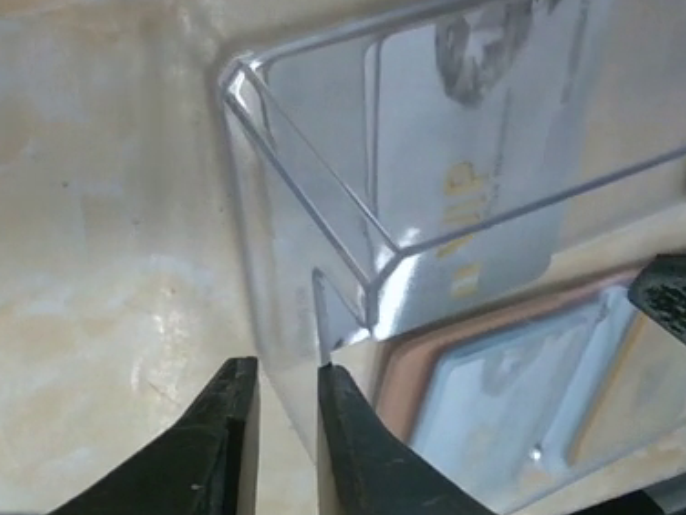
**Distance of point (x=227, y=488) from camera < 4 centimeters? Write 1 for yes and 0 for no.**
0

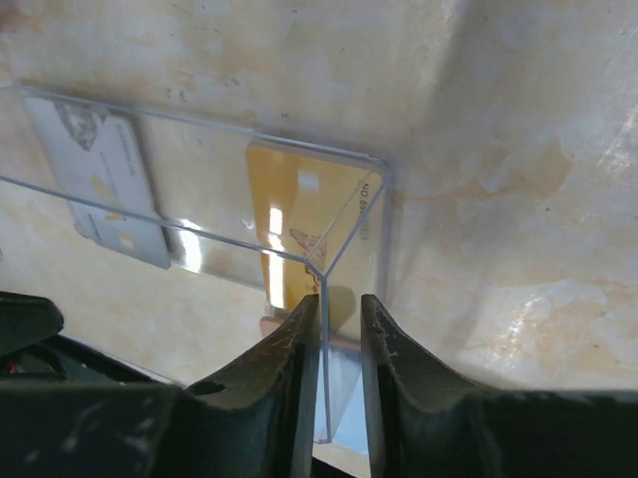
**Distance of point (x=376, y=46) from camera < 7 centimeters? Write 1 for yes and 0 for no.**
0

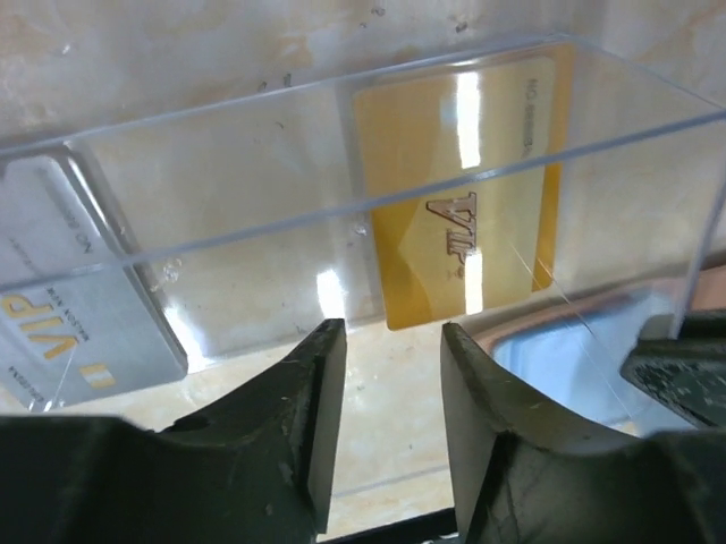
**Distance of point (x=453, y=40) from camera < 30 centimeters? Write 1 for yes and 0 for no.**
1

